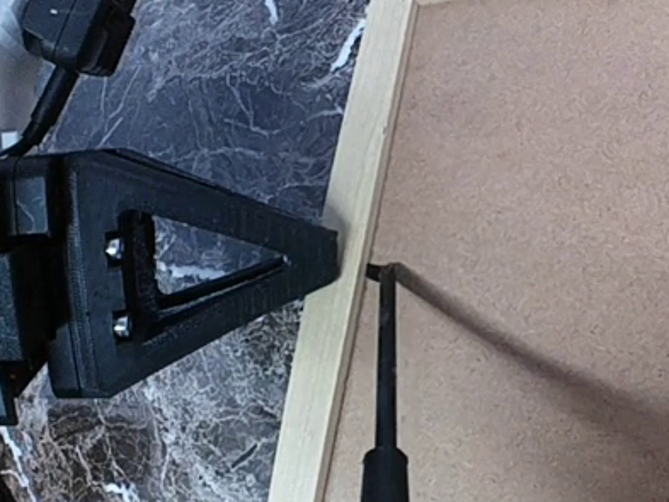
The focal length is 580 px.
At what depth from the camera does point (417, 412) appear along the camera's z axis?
0.16 meters

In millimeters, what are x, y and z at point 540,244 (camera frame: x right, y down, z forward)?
(54, -2, 146)

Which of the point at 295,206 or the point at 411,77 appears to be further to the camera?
the point at 295,206

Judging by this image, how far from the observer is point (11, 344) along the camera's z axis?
0.400ft

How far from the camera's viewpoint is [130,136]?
317 millimetres

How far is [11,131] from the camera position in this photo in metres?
0.16

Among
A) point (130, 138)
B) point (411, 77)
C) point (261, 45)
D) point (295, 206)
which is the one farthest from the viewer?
point (130, 138)

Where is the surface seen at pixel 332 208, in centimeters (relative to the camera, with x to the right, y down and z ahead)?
(-0.1, -1.3, 18.4)

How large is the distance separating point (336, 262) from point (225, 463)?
101 mm

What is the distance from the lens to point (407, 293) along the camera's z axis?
0.545 feet

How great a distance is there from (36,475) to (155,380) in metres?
0.14

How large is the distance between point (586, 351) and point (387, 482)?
6.5cm

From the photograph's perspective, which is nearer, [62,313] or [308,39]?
[62,313]

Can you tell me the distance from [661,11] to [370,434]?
0.15m

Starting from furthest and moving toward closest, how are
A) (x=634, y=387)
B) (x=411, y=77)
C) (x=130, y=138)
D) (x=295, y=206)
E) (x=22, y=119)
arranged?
(x=130, y=138), (x=295, y=206), (x=411, y=77), (x=22, y=119), (x=634, y=387)

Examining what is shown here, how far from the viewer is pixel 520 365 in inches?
5.57

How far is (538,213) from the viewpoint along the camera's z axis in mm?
148

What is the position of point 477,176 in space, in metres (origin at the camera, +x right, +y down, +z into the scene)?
(0.040, -0.021, 0.162)

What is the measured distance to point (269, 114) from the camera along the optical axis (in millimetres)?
248

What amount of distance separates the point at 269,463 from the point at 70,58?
0.500 ft

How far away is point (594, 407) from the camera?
0.13 meters

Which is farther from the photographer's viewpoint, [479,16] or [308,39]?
[308,39]

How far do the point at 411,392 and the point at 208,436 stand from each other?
106mm
